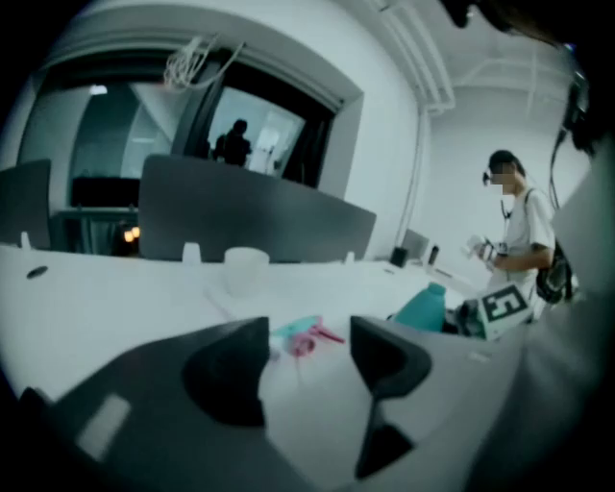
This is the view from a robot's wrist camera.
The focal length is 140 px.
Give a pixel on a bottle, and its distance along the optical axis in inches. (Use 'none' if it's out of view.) 423,307, 5in
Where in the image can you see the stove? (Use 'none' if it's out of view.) none
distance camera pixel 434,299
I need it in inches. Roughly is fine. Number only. 5
